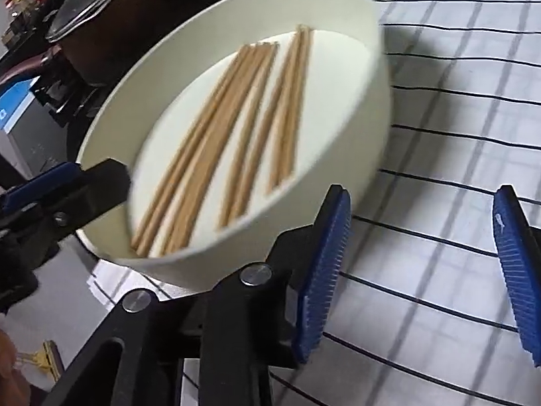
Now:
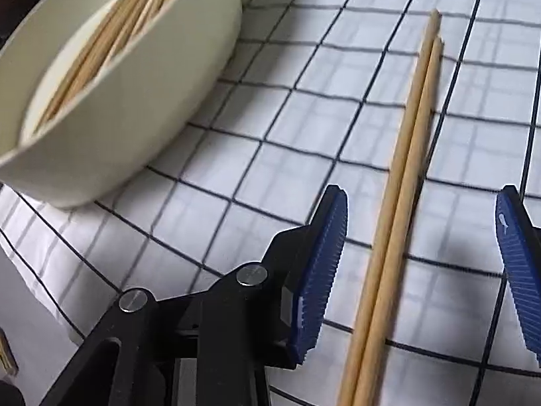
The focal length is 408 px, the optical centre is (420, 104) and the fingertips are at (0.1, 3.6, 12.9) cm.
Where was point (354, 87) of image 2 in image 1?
[526, 187]
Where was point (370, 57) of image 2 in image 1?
[537, 155]
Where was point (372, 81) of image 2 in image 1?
out of view
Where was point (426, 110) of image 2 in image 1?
out of view
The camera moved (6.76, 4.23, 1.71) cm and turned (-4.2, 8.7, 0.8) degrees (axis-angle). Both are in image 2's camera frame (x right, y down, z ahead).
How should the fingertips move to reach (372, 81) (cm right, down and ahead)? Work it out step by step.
Match in image 1: out of view, so can't triangulate
Depth ≈ 23.9 cm
Right of the camera = (x - centre x) × depth / focal length = (372 - 420) × 23.9 / 408 = -2.8 cm
Down from the camera = (y - centre y) × depth / focal length = (81 - 104) × 23.9 / 408 = -1.3 cm
From the fingertips = (right, down, depth) - fingertips = (-2.8, -1.3, 23.9) - (0.1, 3.6, 12.9) = (-2.9, -4.9, 11.0) cm
Between the fingers? no
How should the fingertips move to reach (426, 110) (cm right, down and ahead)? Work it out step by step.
Match in image 1: out of view, so can't triangulate
Depth ≈ 21.7 cm
Right of the camera = (x - centre x) × depth / focal length = (426 - 420) × 21.7 / 408 = 0.3 cm
Down from the camera = (y - centre y) × depth / focal length = (110 - 104) × 21.7 / 408 = 0.3 cm
From the fingertips = (right, down, depth) - fingertips = (0.3, 0.3, 21.7) - (0.1, 3.6, 12.9) = (0.2, -3.3, 8.8) cm
Between the fingers? no
